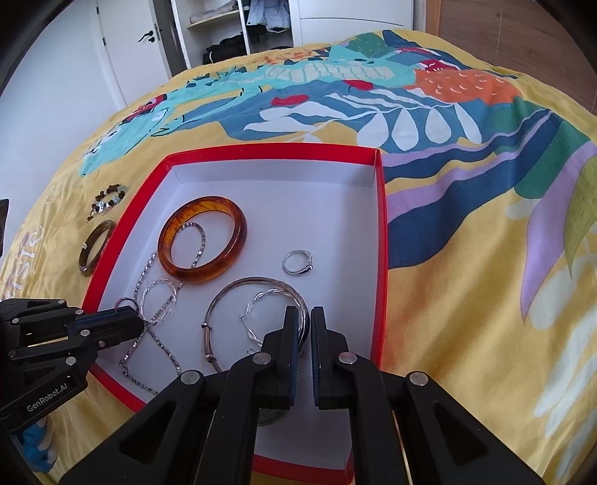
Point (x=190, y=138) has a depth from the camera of 27.2 centimeters.
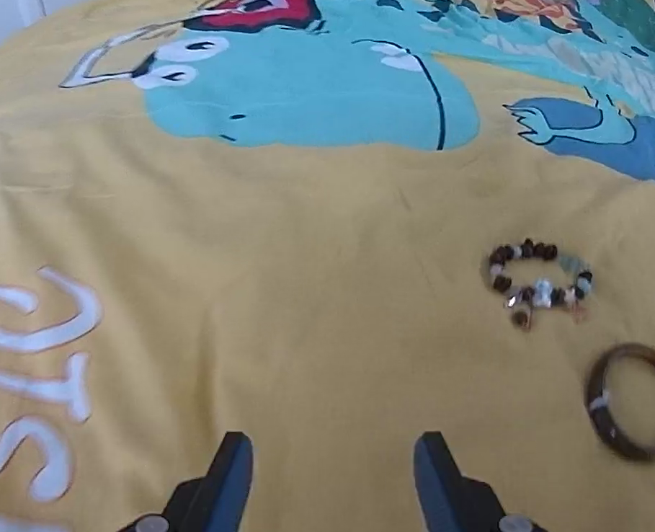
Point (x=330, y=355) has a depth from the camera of 22.2 centimeters.
